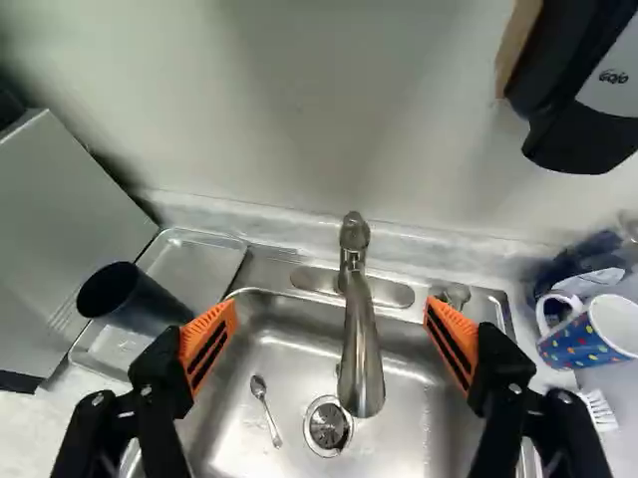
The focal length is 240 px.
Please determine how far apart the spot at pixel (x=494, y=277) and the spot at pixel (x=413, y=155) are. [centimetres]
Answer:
32.5 cm
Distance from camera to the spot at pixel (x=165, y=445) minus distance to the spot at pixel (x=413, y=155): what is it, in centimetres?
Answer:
-27.2 cm
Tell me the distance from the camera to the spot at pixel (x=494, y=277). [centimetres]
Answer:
49.1 cm
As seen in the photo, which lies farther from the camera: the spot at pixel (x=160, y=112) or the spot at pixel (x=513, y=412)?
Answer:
the spot at pixel (x=160, y=112)
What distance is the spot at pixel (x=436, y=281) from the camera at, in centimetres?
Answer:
50.7 cm
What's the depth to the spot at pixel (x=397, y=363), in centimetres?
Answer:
59.5 cm
